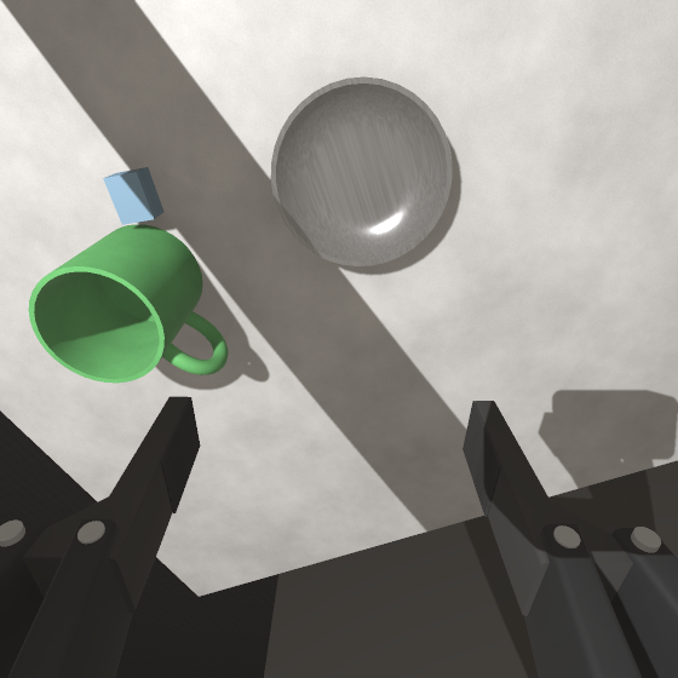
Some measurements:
Can you tell me which is farther away, the mug at pixel (114,316) or the block at pixel (133,195)?
a: the mug
b: the block
Answer:
a
Is it pixel (437,530) or pixel (234,40) that's farther from the camera?
a: pixel (437,530)
b: pixel (234,40)
Answer:
a
Say which is nearer to the lens: pixel (26,230) or pixel (11,432).
a: pixel (11,432)
b: pixel (26,230)
Answer:
b
Could you estimate how far the bowl at pixel (361,171) is from the camera?
a: 5.5 in
b: 11.2 in
Answer:
b
Please give distance of the block at pixel (133,195) from the bowl at pixel (361,171).
a: 5.5 in
b: 2.8 in
Answer:
a
What's the range from the camera to pixel (381,621)?
a: 5.2 in
b: 22.9 in
c: 2.5 in
d: 10.9 in
Answer:
b
Is pixel (466,420) farther from the camera than pixel (230,263)?
a: Yes
b: No
Answer:
a
